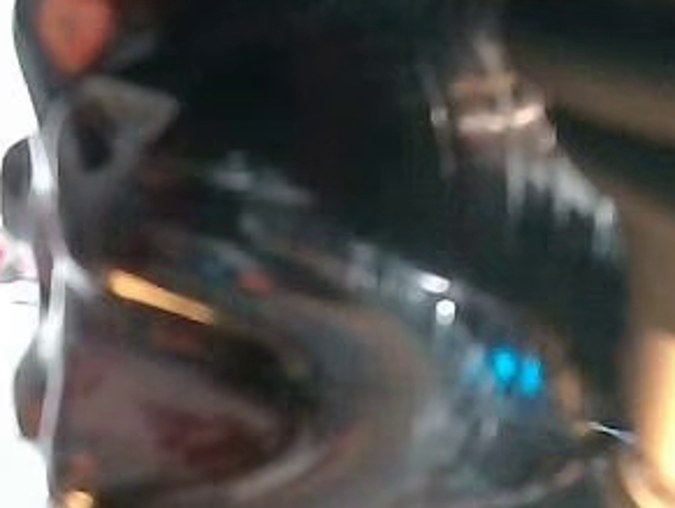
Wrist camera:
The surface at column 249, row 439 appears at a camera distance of 87 millimetres.
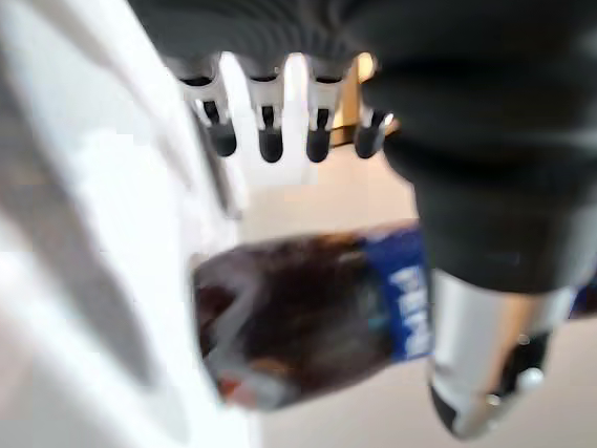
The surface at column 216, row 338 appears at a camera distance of 139 millimetres.
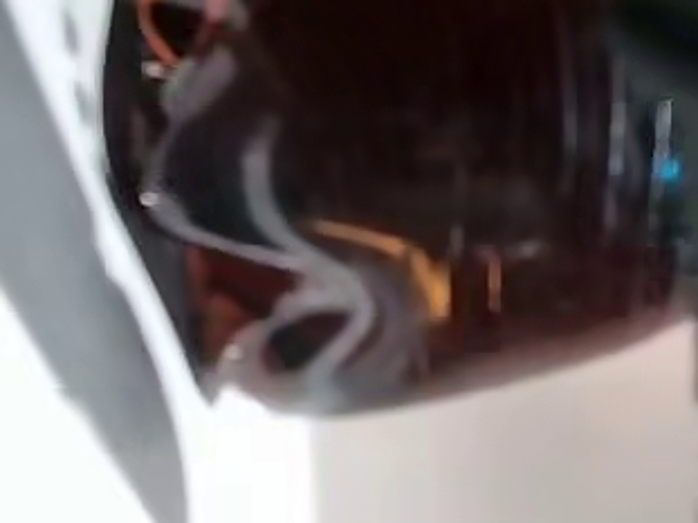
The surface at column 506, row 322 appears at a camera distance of 114 millimetres.
